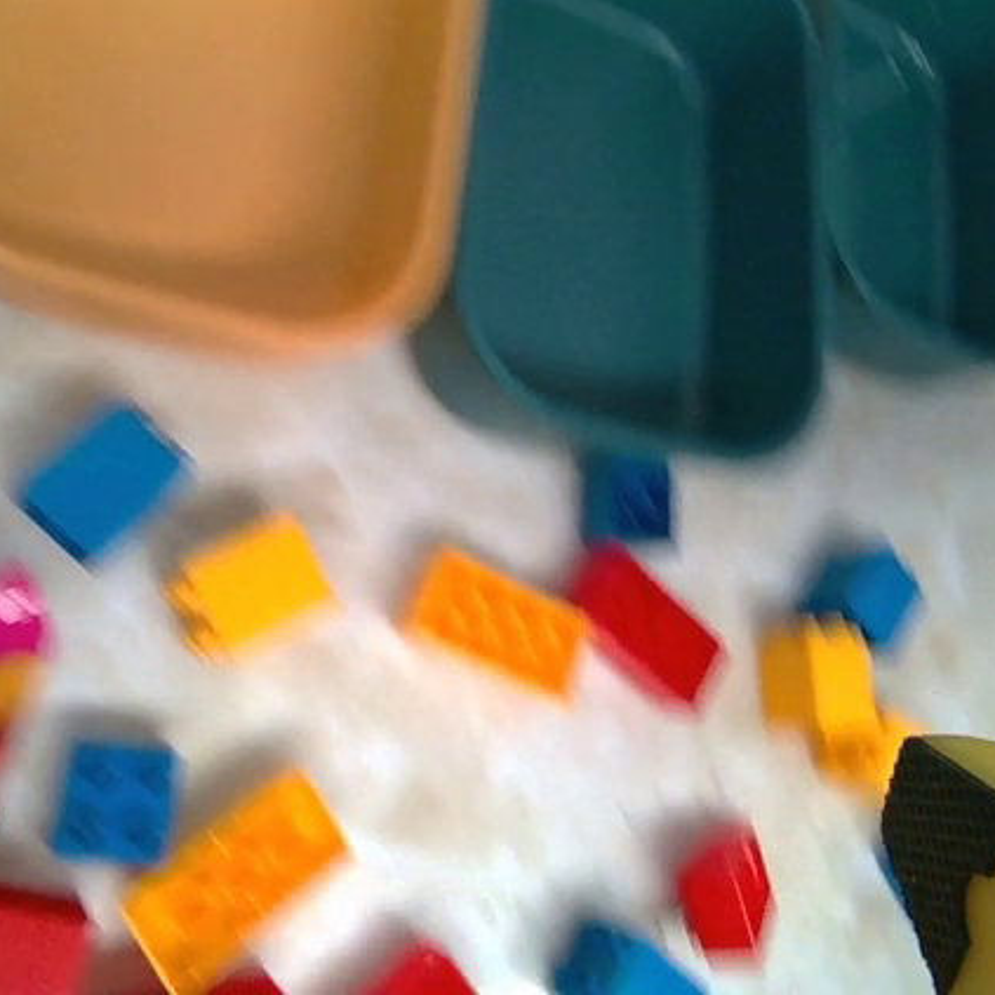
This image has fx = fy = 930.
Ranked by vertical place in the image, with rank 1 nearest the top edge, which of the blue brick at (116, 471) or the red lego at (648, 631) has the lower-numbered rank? the blue brick
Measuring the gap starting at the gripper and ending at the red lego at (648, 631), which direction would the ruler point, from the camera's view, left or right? right
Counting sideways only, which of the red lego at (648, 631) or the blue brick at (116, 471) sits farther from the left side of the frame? the red lego
